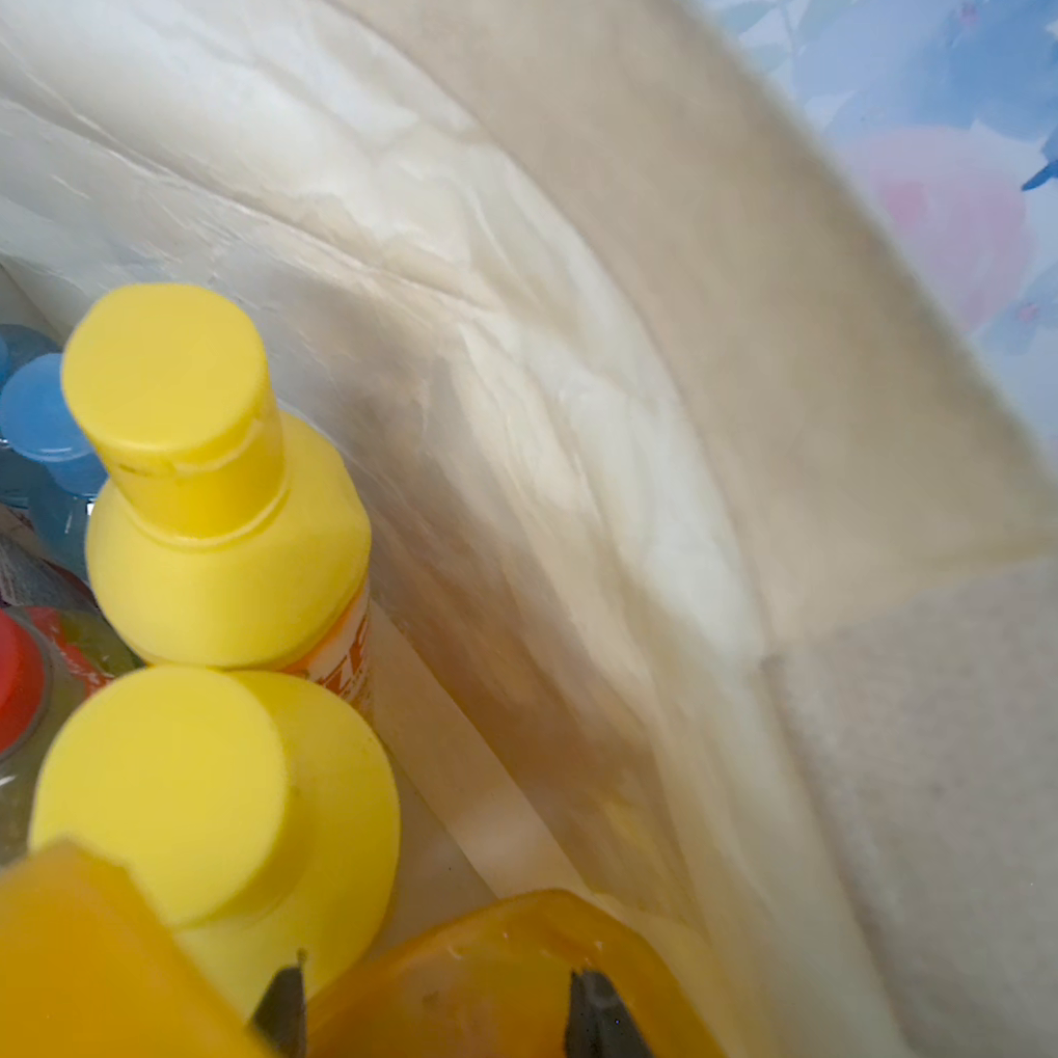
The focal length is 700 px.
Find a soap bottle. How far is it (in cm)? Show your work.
Pixel: (231, 538)
Opposite edges: (91, 520), (352, 483)
Apparent span = √((352 − 91)² + (520 − 483)²) = 264 px
Physical span ≈ 5.0 cm
Depth = focal length × physical span / apparent span = 700 × 5.0 / 264 = 13.3 cm
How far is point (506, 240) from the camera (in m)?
0.098
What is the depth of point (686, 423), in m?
0.084
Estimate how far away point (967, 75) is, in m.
0.286
